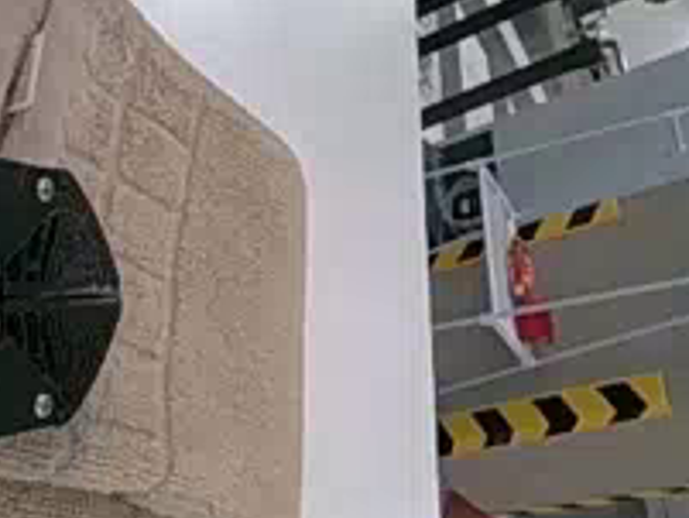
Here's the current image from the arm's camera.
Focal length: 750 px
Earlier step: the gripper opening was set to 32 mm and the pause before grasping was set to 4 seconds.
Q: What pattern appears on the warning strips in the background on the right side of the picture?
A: The warning strips bear alternating yellow and black chevron-like bands.
Q: ok so the spot at pixel (x=162, y=303) and the spot at pixel (x=498, y=392), which one is further away from the camera in this shot
A: The spot at pixel (x=498, y=392).
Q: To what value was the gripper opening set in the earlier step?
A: The gripper opening was set to 32 mm.
Q: Please compare the towel located at (x=224, y=296) and the spot at pixel (x=330, y=162) and say which is nearer to the camera.
A: The towel located at (x=224, y=296).
Q: What distance separates the spot at pixel (x=464, y=485) from the camera, in inches?
A: 98.9 inches.
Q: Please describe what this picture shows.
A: The picture shows a black gripper part over a beige, textured towel-like cloth on a white surface, with a grey area containing hazard strips and a red object in the background.
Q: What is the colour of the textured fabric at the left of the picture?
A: The textured fabric is beige.
Q: please estimate depth for the spot at pixel (x=563, y=66)
Use inches.
A: 82.8 inches.
